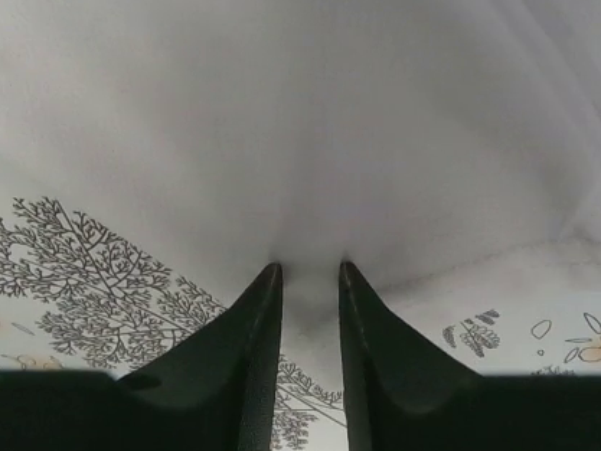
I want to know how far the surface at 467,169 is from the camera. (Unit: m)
0.123

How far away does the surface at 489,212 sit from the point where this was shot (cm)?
13.2

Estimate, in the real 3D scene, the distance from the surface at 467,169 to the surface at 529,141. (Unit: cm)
1.4

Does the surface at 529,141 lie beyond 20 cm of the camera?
No

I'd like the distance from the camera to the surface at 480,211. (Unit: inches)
5.2

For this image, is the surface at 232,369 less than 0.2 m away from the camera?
Yes

